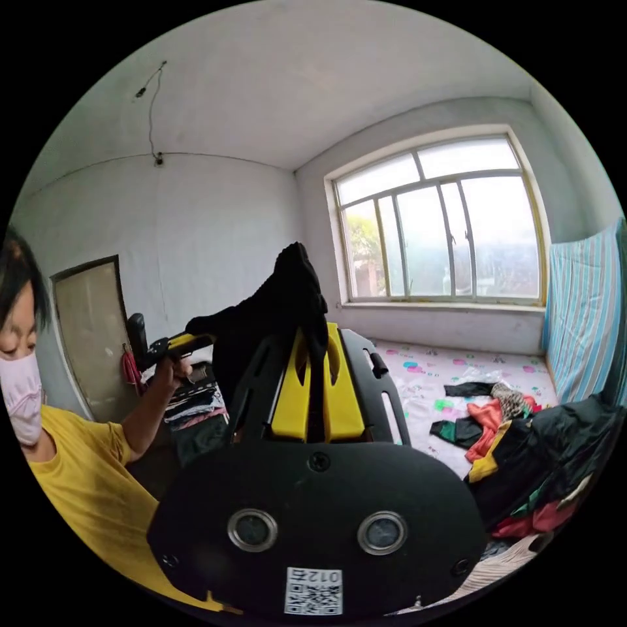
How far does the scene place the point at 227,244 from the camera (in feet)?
6.21

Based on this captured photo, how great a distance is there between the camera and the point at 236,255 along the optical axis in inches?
78.37

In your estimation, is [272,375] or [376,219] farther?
[376,219]

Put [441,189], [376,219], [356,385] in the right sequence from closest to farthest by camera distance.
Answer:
[356,385] → [441,189] → [376,219]

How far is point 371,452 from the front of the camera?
0.149 feet

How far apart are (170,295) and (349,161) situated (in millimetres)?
2724

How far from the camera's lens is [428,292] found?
196.8 cm

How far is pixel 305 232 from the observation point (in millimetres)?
2720

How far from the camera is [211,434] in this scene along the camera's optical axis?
2.524 feet

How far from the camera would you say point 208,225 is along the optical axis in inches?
66.69

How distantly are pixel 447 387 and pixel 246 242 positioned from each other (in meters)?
2.53

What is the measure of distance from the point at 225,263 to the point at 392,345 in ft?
7.19

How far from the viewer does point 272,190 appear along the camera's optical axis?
2230mm

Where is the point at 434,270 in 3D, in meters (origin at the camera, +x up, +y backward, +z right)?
(0.581, -1.841, 1.451)

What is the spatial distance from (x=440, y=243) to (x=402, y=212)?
60.5 centimetres

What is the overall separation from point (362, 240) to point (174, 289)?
2.40 meters

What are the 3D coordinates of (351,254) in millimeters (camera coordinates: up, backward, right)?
(953, -2558, 584)

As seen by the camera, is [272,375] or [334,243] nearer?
[272,375]

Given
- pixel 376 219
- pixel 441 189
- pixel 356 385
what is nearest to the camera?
pixel 356 385

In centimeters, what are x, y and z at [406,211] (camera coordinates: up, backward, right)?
(132.3, -184.7, 116.9)

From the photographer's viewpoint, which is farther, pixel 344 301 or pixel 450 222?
pixel 344 301

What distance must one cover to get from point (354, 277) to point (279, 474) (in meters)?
2.75

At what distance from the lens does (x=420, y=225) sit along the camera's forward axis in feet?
5.86
